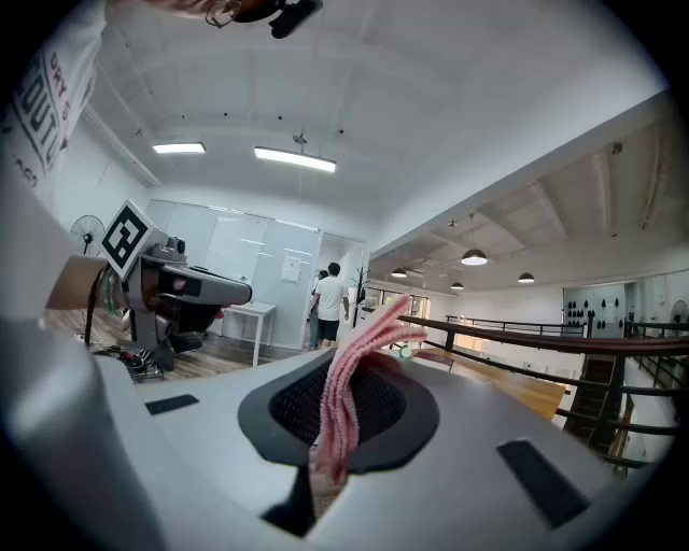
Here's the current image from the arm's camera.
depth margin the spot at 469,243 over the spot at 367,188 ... 0.91 m
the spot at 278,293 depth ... 2.77 m
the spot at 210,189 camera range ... 2.52 m
